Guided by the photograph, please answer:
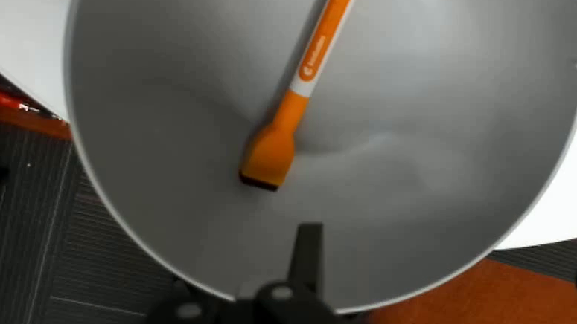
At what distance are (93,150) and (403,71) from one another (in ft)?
0.434

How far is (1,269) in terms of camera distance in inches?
44.31

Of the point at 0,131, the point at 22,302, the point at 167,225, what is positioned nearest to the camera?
the point at 167,225

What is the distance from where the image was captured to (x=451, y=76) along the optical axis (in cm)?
23.5

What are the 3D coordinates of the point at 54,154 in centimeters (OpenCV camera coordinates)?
(-41.5, -1.2, 103.4)

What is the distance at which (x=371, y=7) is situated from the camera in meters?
0.228

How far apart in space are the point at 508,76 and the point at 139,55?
14.0 cm

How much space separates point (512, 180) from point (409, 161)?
47 mm

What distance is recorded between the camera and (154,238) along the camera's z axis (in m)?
0.194

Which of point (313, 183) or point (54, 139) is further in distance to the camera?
point (54, 139)

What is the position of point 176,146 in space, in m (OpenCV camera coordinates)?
(-0.042, -0.006, 0.216)

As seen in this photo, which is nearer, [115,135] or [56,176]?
[115,135]

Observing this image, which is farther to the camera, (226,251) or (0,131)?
(0,131)

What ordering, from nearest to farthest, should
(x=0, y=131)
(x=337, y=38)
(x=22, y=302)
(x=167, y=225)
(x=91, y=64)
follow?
1. (x=91, y=64)
2. (x=167, y=225)
3. (x=337, y=38)
4. (x=0, y=131)
5. (x=22, y=302)

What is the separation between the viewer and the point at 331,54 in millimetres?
235

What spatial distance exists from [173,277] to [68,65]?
107.8cm

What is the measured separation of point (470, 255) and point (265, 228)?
8.4 cm

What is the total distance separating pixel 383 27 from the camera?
23.2 cm

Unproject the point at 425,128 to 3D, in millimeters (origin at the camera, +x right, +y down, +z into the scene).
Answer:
(62, -15, 242)

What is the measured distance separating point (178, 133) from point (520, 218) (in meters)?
0.138

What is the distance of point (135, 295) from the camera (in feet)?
3.926

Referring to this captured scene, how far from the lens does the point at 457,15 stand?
224 mm

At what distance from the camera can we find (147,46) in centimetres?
19.6
